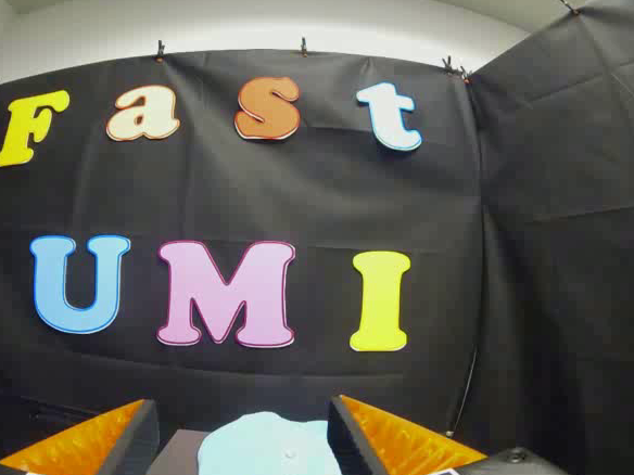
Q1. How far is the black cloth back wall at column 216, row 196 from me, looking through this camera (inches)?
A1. 36.8

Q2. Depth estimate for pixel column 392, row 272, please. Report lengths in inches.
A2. 38.0

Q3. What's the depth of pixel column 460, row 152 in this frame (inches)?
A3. 43.9

